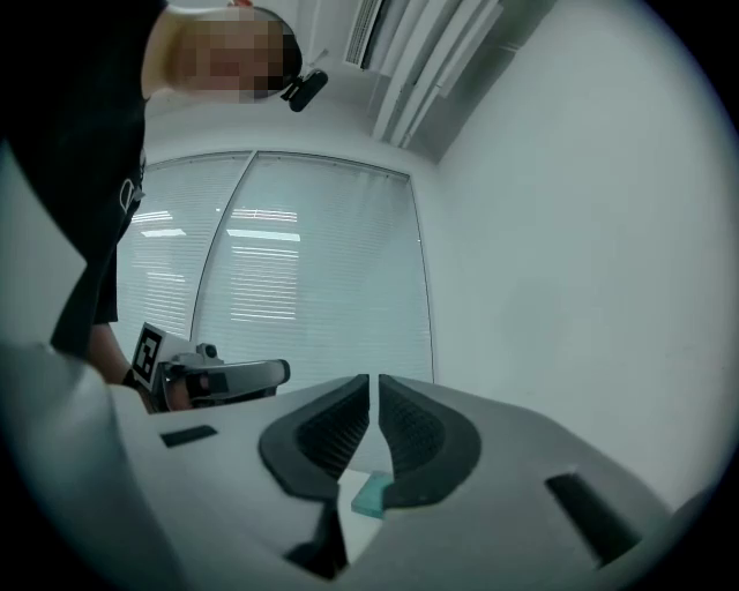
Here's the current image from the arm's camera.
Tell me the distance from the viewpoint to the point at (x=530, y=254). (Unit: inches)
The point at (x=530, y=254) sits about 23.2 inches away.
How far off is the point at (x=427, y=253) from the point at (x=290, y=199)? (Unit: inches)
~32.4 inches
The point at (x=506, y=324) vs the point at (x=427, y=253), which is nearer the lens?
Pretty sure it's the point at (x=506, y=324).
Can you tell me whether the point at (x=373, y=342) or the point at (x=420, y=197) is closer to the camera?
The point at (x=373, y=342) is closer.
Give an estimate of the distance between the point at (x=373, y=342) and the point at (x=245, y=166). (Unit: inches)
Around 50.5 inches.
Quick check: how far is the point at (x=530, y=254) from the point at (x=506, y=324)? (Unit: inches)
13.4 inches or so.
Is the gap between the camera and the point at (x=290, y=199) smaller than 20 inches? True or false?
False.
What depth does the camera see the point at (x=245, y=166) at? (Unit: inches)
Maybe 31.4 inches.
